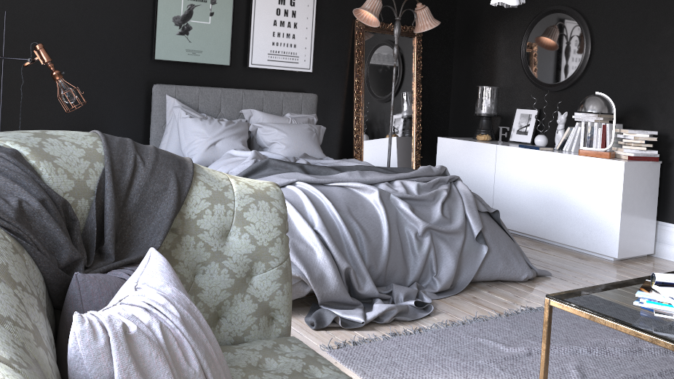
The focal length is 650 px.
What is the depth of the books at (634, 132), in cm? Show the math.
Edges: (618, 131), (657, 134)
True span ≈ 35.9 cm
Apparent span = √((657 − 618)² + (134 − 131)²) = 39 px
Distance from the camera = focal length × true span / apparent span = 650 × 35.9 / 39 = 598.3 cm
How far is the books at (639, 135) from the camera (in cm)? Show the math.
Edges: (622, 134), (656, 134)
True span ≈ 31.3 cm
Apparent span = 656 − 622 = 34 px
Distance from the camera = focal length × true span / apparent span = 650 × 31.3 / 34 = 598.4 cm
